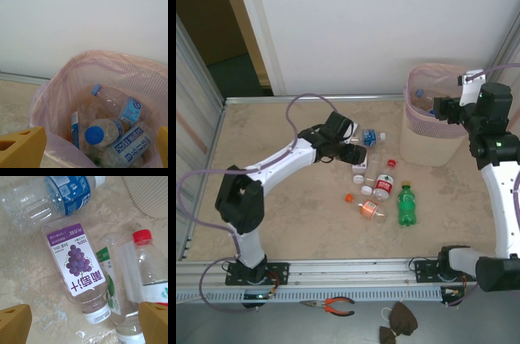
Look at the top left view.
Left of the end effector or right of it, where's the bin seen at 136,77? right
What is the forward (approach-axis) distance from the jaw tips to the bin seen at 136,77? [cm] 23.7 cm
